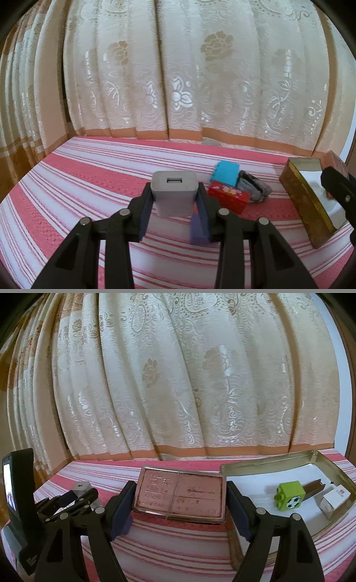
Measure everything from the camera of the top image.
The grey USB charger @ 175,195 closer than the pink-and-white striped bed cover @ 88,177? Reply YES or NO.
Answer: YES
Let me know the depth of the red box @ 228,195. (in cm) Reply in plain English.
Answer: The distance from the camera to the red box @ 228,195 is 17.2 centimeters.
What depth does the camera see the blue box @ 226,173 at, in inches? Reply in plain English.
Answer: The blue box @ 226,173 is at a depth of 8.5 inches.
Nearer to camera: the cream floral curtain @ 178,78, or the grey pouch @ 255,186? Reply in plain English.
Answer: In this photo, of the cream floral curtain @ 178,78 and the grey pouch @ 255,186, the one closer to the camera is the grey pouch.
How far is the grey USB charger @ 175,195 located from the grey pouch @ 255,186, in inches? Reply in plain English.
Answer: distance from the grey USB charger @ 175,195 to the grey pouch @ 255,186 is roughly 5.9 inches
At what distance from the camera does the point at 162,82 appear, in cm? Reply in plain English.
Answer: Looking through the camera, the point at 162,82 is about 29.2 centimeters away.
